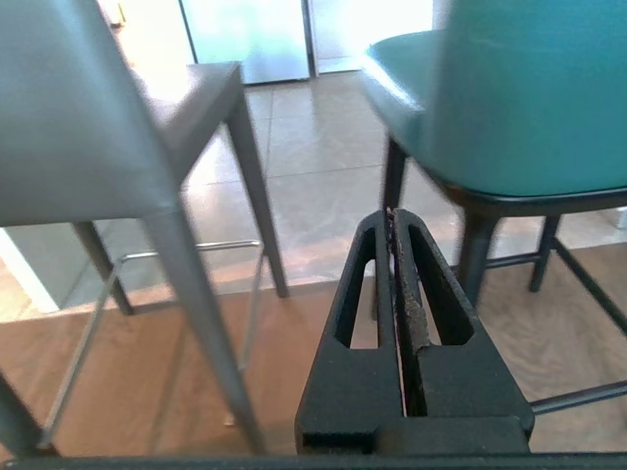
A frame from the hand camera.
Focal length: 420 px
The point at <12, 205> has a depth from the camera of 426 millimeters.
The point at <596, 50> has a depth from the camera of 258 millimeters.
The grey stool at <46, 131> has a depth from the camera of 379 millimeters.
The teal stool at <575, 98> has a depth from the camera of 284 millimeters.
The point at <26, 158> has a depth from the camera of 395 millimeters.
The point at <422, 149> has a depth from the camera of 410 millimeters.
Comparing the point at <20, 46> and the point at <119, 326>, the smaller distance from the camera belongs to the point at <20, 46>.
